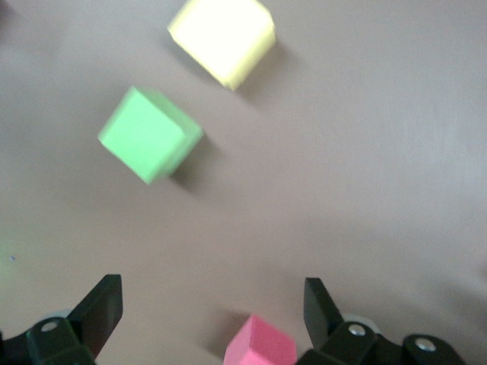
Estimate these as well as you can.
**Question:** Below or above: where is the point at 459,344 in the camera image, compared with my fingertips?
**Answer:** The point at 459,344 appears below the fingertips in the camera image.

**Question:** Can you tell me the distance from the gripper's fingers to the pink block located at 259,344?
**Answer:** Measured at the fingertips, my distance to the pink block located at 259,344 is 200 millimetres.

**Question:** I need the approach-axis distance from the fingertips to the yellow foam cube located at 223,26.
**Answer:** Measured along the approach axis, the fingertips are short of the yellow foam cube located at 223,26 by 98 millimetres.

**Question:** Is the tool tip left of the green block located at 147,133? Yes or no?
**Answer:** no

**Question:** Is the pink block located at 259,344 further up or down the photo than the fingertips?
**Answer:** The pink block located at 259,344 is further down in the photo.

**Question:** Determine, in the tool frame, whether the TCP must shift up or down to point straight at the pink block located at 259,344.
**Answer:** In the gripper frame, pointing straight at the pink block located at 259,344 requires the gripper to move down.

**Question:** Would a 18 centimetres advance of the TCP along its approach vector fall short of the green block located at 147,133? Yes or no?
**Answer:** no

